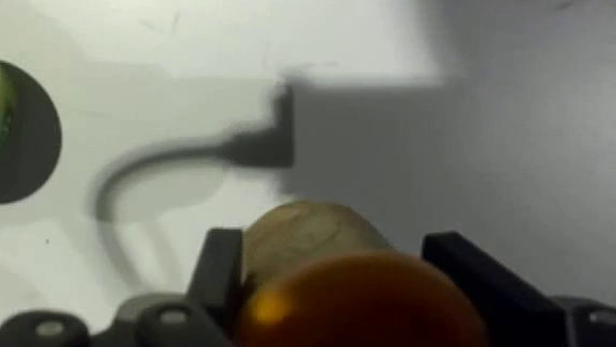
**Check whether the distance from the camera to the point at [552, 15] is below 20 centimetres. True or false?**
false

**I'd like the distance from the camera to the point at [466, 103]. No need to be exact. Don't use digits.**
twenty-seven centimetres

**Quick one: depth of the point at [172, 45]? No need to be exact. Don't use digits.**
twenty-seven centimetres

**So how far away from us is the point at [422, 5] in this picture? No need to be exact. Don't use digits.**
twenty-seven centimetres

